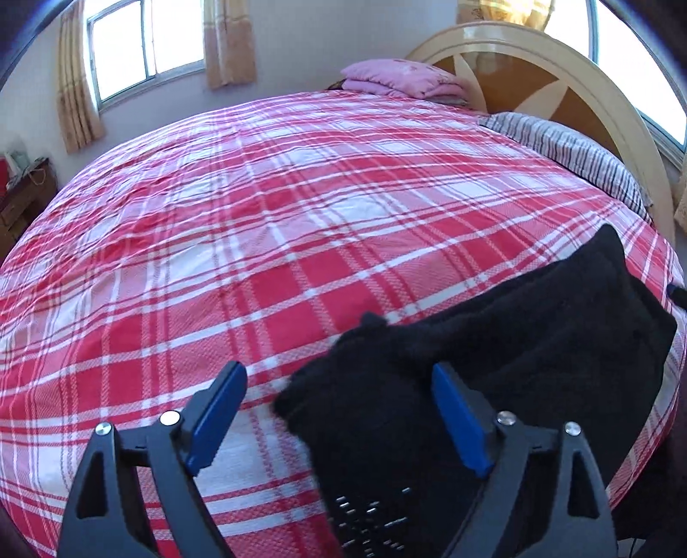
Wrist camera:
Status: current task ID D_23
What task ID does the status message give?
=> The status message gives the task ID as D_23.
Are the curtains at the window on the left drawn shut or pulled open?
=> The curtains on the left are pulled open to either side of the window.
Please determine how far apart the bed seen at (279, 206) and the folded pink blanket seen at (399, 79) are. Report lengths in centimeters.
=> 106.5 centimeters
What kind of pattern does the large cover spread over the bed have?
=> It has a red and white plaid pattern.
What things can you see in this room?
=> I can see a bed with a headboard, a pillow, folded pink bedding, a black garment or cloth, windows with curtains, and gripper jaws in front.
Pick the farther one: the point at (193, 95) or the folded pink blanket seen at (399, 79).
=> the point at (193, 95)
